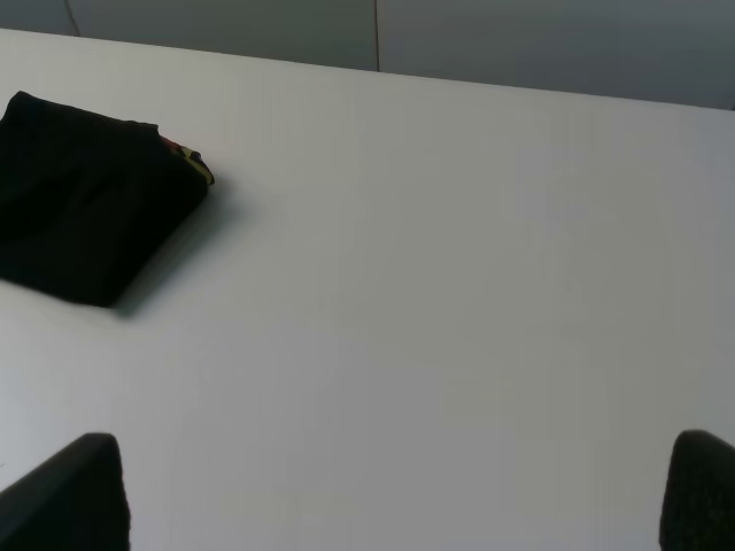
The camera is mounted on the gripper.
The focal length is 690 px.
How distant is the T-shirt at (x=86, y=201) from the spot at (x=387, y=200) (centimeters)? Digits only.
Answer: 23.0
Give me the depth of the T-shirt at (x=86, y=201). Use centimeters. Digits only.
Answer: 52.2
Report the depth value at the spot at (x=144, y=387). Use centimeters. Digits only.
Answer: 45.2
need distance the spot at (x=288, y=317) to the spot at (x=490, y=334)
Use centimeters. Digits only.
Answer: 14.0
In the actual world, the spot at (x=144, y=387) is how far from the spot at (x=611, y=223) (centimeters)? Digits only.
Answer: 35.9
